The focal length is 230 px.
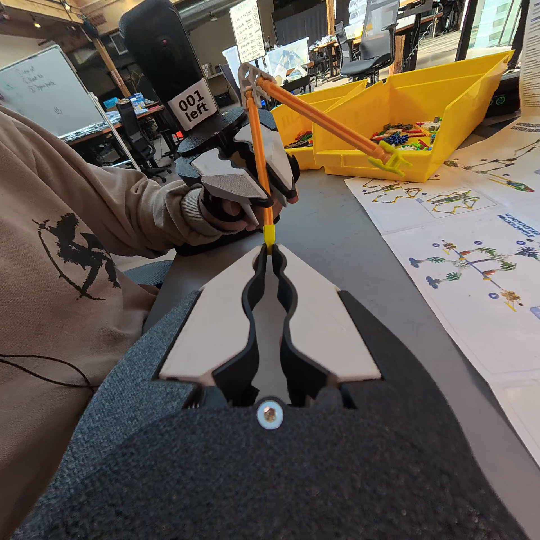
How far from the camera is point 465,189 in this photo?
0.314m

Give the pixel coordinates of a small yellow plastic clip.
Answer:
(269,235)

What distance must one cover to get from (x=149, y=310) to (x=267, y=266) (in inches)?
7.21

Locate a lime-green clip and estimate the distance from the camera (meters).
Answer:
[391,159], 0.116 meters

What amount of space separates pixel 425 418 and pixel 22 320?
11.02 inches

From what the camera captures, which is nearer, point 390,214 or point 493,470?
point 493,470

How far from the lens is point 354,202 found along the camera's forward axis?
0.368 metres

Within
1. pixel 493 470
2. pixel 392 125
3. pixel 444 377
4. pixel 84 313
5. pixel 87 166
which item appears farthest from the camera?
pixel 392 125

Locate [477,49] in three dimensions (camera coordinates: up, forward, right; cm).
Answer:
(355.6, 365.1, 334.3)

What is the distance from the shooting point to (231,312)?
0.085m

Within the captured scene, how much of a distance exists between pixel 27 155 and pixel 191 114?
21.2cm

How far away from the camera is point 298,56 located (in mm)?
2232

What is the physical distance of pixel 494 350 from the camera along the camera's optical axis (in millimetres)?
170

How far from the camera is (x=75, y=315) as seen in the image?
0.750 ft

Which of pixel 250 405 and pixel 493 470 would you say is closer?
pixel 493 470

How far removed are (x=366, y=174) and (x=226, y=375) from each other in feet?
1.418

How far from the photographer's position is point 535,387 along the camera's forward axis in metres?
0.149

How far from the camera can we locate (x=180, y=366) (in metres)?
0.066

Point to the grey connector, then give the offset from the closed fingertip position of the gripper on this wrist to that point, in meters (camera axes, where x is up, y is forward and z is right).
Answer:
(250, 79), offset (0.078, -0.042, -0.010)

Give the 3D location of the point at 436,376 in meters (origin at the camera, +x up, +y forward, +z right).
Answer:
(-0.079, 0.169, 0.124)
